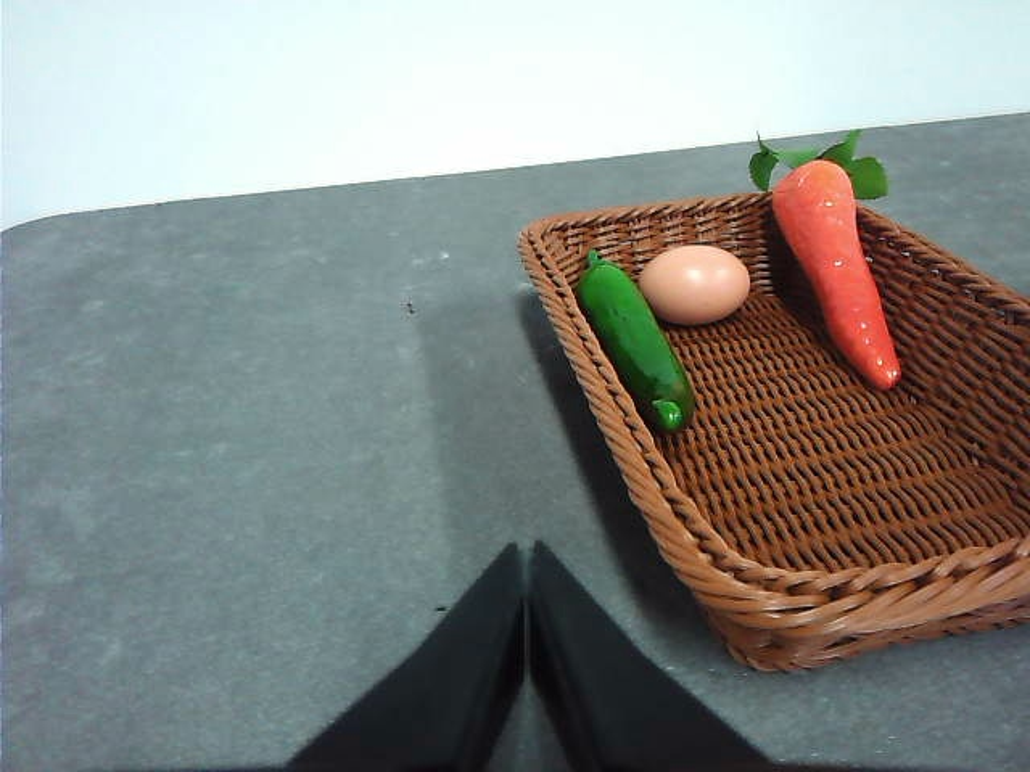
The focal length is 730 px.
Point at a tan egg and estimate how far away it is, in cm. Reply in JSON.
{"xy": [692, 285], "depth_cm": 38.8}
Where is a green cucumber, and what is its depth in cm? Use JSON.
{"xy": [636, 341], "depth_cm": 34.7}
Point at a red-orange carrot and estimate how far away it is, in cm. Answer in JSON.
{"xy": [837, 266], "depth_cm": 37.6}
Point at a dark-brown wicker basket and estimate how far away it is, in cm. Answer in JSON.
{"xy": [837, 500], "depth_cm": 29.0}
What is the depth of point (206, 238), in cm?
60.5
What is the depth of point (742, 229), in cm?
44.2
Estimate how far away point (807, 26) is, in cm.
72.2
